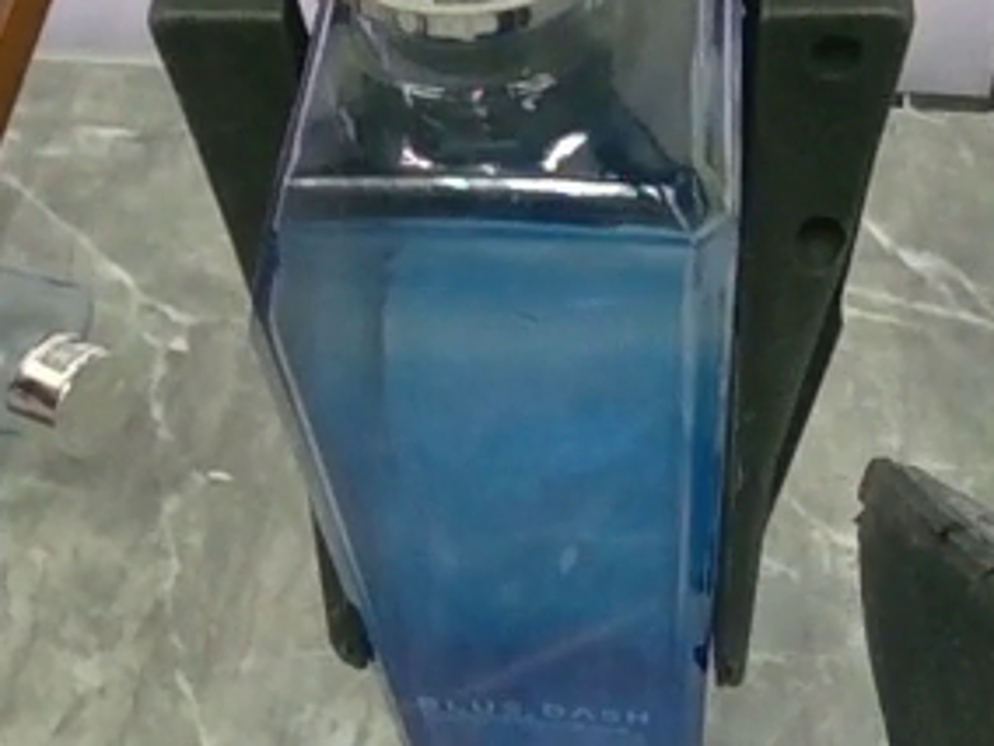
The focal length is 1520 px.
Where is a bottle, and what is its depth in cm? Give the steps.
Location: (498, 267)
Opposite edges: (256, 284), (728, 307)
Apparent size = sqrt((728 - 256)^2 + (307 - 284)^2) = 473 px
True size ≈ 5.5 cm
Distance = focal length * true size / apparent size = 1520 * 5.5 / 473 = 17.7 cm
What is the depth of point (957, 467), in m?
0.518
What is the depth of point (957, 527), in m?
0.121
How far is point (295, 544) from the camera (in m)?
0.510
